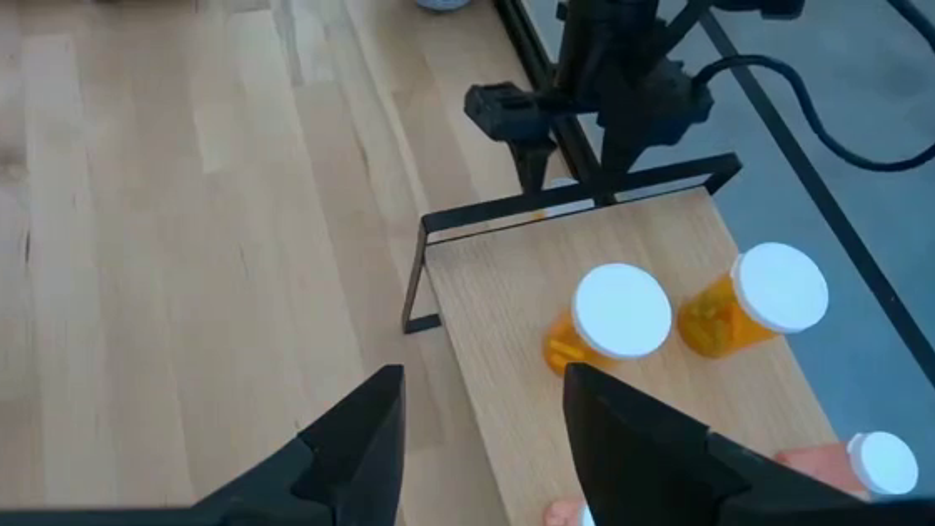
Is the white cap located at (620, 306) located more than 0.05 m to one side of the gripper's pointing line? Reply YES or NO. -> YES
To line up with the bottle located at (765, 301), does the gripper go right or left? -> right
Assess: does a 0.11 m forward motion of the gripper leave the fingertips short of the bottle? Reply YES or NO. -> YES
